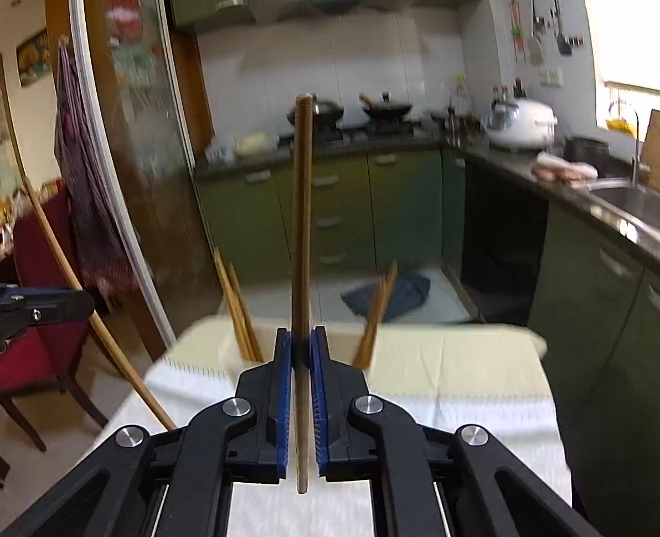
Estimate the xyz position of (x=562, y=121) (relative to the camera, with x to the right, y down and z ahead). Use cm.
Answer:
(115.6, -69.3, 126.3)

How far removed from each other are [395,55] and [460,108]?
1.817ft

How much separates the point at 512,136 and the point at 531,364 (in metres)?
1.136

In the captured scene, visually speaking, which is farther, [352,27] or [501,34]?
[352,27]

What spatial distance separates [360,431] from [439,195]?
184.9 centimetres

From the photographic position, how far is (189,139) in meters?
1.612

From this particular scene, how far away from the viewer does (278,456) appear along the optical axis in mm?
70

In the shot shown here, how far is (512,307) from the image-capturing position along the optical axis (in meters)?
1.196

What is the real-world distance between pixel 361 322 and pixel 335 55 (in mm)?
1617

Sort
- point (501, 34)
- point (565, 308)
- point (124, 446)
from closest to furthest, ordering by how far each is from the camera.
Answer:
point (124, 446), point (565, 308), point (501, 34)

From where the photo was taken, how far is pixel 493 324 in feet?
4.578

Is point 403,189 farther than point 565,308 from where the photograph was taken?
Yes

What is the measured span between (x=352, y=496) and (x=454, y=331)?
1.016ft

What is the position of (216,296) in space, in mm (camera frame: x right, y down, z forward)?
(-638, 159, 1845)

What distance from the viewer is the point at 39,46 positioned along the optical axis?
144.5 cm

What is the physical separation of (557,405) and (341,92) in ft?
6.626

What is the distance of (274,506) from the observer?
11.96 inches

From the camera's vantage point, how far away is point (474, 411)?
1.260 ft

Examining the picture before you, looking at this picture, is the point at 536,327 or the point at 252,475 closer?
the point at 252,475

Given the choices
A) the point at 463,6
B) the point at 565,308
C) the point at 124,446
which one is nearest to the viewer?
the point at 124,446

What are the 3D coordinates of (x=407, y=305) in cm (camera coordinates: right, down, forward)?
(41.8, 20.0, 180.5)

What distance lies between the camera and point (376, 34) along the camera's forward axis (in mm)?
1802

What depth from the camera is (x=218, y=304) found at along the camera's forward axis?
6.156 ft
